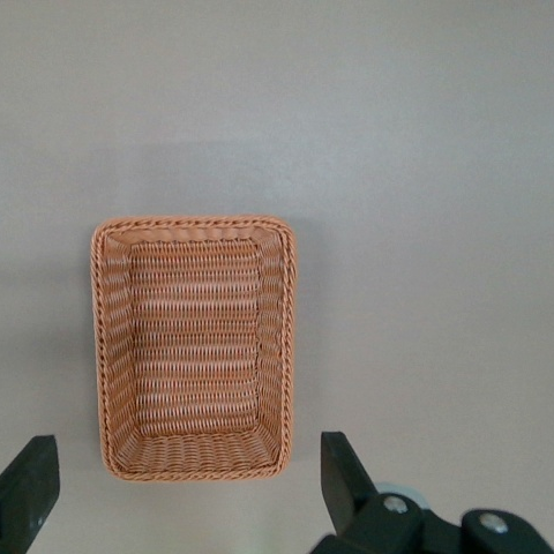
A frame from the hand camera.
**What's the forward offset of the basket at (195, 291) from the fingertips along the tool axis, in centimeters? Number only.**
43.3

